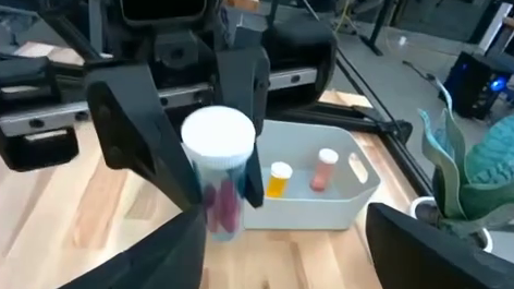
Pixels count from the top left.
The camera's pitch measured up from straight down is 57 degrees.
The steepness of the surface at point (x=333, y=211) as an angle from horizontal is 87 degrees.
